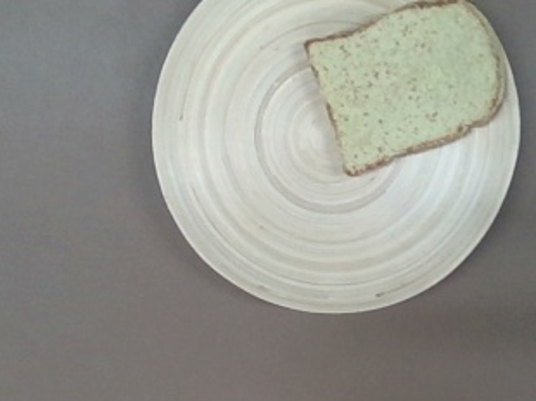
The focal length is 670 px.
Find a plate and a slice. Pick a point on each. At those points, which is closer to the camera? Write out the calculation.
Plate: pixel (310, 237), depth ≈ 60.1 cm
Slice: pixel (410, 78), depth ≈ 53.9 cm
Compare the depths: 53.9 < 60.1
Closer: slice
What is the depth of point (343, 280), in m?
0.60
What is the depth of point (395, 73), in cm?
54.1
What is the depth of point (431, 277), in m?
0.58
